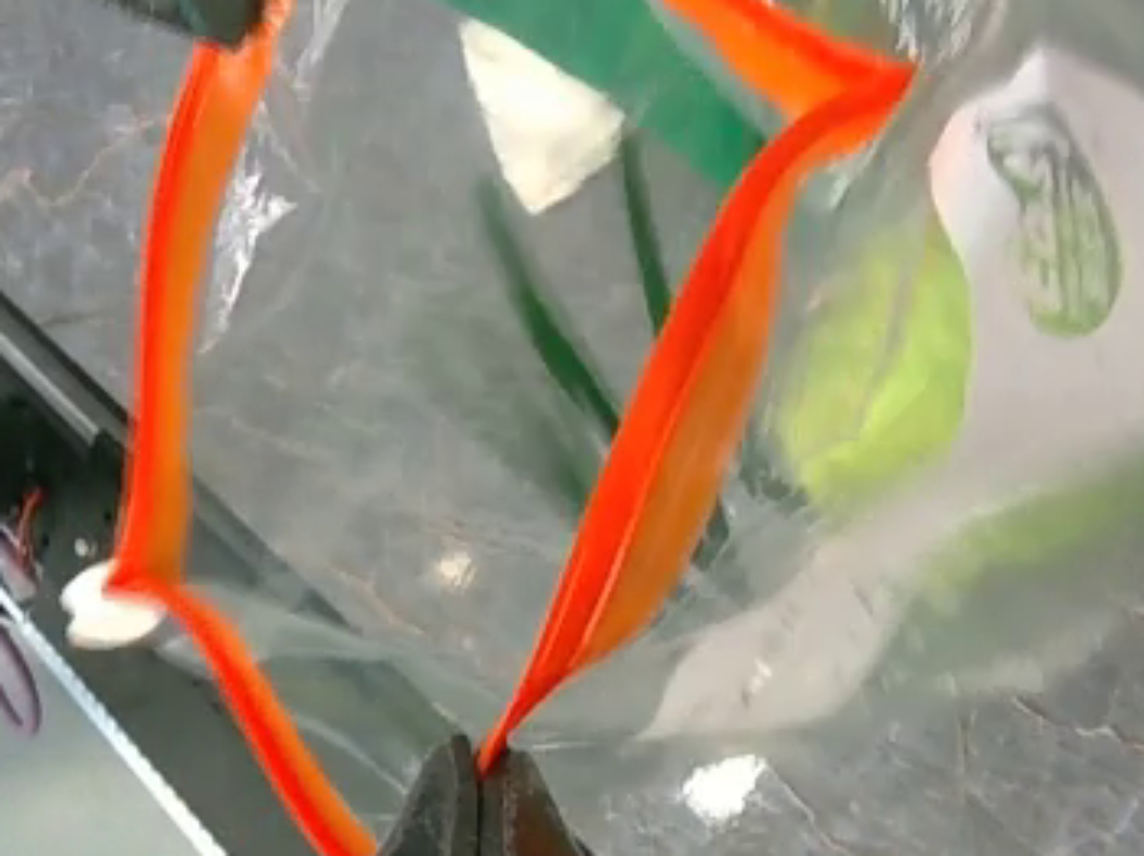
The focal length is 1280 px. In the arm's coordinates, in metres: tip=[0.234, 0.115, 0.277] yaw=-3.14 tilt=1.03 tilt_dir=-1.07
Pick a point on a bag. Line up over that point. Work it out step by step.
Bag: pixel (1047, 253)
Where the gripper would land: (1080, 664)
Error right in the image ≈ -0.007 m
Error up in the image ≈ 0.115 m
Image right, in the arm's axes = (cos(yaw), sin(yaw)) = (cos(-3.14), sin(-3.14)) = (-1.000, -0.002)
Image up, in the arm's axes = (-sin(yaw), cos(yaw)) = (0.002, -1.000)
Move = error right × image right + error up × image up = -0.007 × (-1.000, -0.002) + 0.115 × (0.002, -1.000) = (0.007, -0.115) m
Goal = tip + move = (0.234, 0.115) + (0.007, -0.115) = (0.241, 0.000) m
Length of the move = √(0.007² + (-0.115)²) = 0.115 m
Lined up to begin with (within 0.02 m)? 0.115 ≥ 0.02, so no
